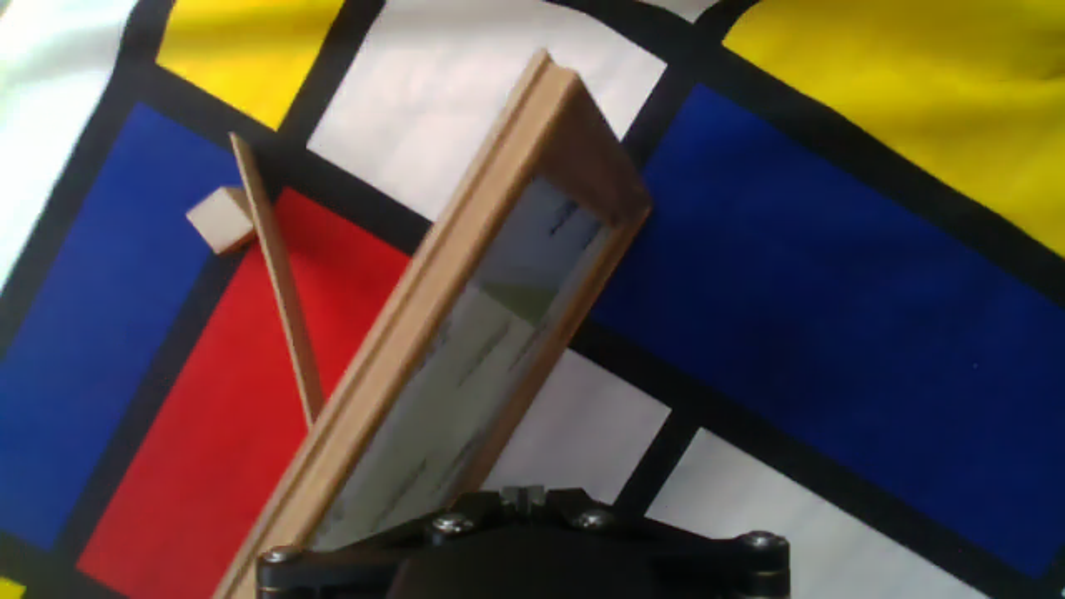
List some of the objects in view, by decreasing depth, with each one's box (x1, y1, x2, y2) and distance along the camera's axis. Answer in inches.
- small wooden block: [186, 186, 255, 255], 17.5 in
- thin wooden stick: [230, 133, 324, 428], 15.6 in
- wooden picture frame: [215, 52, 651, 599], 8.9 in

